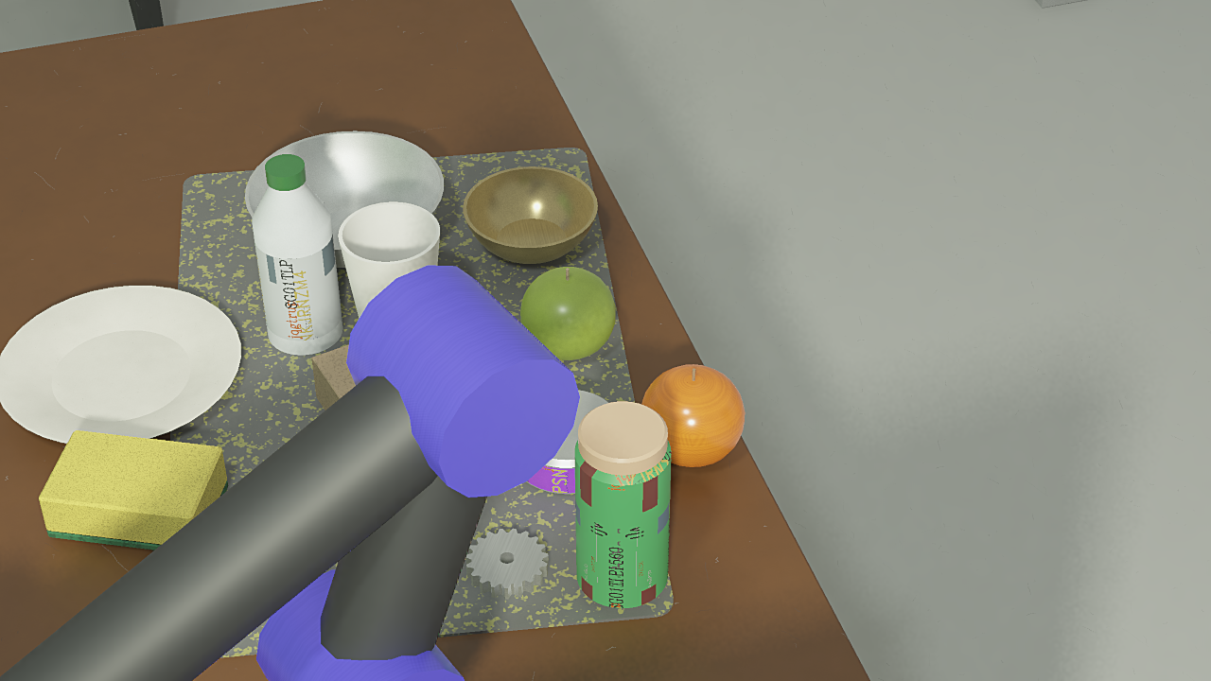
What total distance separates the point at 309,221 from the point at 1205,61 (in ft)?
6.963

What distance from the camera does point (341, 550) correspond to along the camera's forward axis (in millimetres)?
1104

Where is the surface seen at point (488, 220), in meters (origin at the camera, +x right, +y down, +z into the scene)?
(-0.099, -0.102, 1.783)

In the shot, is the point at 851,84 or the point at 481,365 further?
the point at 851,84

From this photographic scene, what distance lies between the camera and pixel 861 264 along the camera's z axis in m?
2.944

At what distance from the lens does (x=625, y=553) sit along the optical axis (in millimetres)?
1424

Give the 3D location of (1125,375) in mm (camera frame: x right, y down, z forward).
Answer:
(684, 47, 2765)

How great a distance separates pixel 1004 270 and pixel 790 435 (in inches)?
18.29

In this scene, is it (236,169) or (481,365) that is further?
(236,169)

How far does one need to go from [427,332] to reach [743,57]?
2.323 m

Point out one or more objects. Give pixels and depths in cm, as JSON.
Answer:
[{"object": "bowl", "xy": [530, 213], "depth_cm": 180.1}, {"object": "bottle", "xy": [296, 261], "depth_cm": 161.1}]

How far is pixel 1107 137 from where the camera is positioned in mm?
3175

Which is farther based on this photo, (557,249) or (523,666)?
(557,249)

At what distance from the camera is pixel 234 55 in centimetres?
200.7

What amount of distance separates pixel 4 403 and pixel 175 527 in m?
0.210

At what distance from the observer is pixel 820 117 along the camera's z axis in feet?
10.552

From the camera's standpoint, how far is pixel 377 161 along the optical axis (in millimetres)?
1818

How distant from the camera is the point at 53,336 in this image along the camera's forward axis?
1.674m
